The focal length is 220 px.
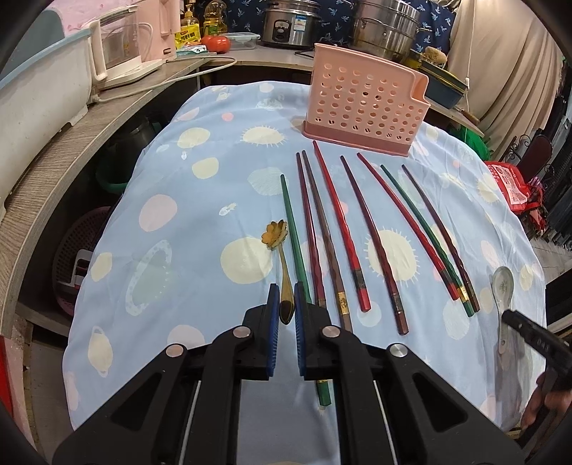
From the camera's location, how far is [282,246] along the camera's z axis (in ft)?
0.667

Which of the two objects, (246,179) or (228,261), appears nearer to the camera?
(228,261)

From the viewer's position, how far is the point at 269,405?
122 millimetres

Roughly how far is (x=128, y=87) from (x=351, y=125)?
47.0 cm

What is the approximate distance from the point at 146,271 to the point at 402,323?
0.235m

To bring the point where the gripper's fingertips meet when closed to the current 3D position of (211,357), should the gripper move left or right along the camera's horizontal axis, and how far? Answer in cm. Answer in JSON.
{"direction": "left", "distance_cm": 2.1}

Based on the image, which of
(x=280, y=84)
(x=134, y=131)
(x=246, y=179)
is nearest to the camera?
(x=246, y=179)

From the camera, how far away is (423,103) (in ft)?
0.777

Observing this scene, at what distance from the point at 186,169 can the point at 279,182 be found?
0.394ft

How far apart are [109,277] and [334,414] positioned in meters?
0.227

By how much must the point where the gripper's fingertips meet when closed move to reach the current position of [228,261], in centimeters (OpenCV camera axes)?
(-5.0, -0.9, 5.7)

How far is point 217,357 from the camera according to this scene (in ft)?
0.179

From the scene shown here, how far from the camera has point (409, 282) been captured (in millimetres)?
193

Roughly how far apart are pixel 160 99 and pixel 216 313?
61.2 centimetres

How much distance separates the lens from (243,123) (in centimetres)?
31.8

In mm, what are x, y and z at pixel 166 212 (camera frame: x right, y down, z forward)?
(-127, -21, 207)

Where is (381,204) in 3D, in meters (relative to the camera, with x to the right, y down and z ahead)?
(0.116, -0.034, 0.250)

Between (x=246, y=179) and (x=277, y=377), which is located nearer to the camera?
(x=277, y=377)

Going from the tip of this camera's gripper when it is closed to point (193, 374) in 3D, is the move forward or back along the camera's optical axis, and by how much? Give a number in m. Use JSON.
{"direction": "back", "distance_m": 0.076}

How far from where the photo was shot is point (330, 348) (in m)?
0.064

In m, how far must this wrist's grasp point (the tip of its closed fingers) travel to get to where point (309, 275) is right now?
0.062

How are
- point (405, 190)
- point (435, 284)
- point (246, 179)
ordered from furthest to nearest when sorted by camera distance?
point (405, 190)
point (246, 179)
point (435, 284)

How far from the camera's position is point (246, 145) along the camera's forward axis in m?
0.285

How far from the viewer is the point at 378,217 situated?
0.775 feet

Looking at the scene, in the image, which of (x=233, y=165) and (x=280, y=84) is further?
(x=280, y=84)

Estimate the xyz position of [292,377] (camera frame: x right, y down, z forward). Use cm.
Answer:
(0.5, 10.7, 13.7)
